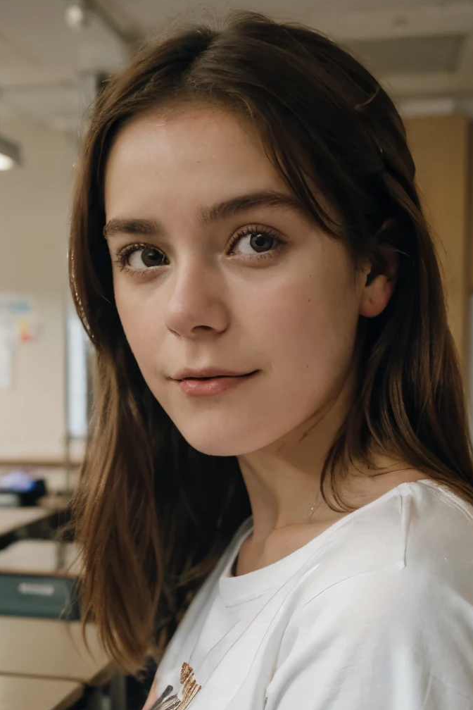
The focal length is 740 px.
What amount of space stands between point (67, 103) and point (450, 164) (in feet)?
7.78

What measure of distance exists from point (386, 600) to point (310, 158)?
1.27ft

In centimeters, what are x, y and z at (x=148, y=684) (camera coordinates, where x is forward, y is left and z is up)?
(118, 15, -54)

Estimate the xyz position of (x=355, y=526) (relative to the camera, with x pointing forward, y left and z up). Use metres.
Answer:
(0.60, -0.10, -0.14)

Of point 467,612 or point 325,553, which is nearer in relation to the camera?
point 467,612

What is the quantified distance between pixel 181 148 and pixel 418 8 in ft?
10.6

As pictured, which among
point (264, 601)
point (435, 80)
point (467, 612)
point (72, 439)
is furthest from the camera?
point (72, 439)

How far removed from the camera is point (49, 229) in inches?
208

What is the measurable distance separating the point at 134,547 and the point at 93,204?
1.60 ft

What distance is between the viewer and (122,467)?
3.35ft

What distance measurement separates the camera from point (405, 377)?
790mm

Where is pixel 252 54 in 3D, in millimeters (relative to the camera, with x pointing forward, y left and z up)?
(702, -16, 272)

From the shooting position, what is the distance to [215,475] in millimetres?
1120

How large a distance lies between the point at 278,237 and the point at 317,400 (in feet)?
0.52

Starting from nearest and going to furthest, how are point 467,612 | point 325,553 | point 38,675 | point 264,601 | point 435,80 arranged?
point 467,612 < point 325,553 < point 264,601 < point 38,675 < point 435,80

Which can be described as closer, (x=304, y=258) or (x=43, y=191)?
(x=304, y=258)

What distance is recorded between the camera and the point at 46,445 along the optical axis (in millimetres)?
5250

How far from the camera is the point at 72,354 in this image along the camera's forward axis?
5168 millimetres

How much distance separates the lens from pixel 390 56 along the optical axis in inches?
158

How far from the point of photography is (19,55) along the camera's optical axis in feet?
13.5

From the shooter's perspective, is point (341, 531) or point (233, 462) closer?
point (341, 531)

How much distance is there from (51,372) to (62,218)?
1061 millimetres

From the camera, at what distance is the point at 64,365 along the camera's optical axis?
5.09 m
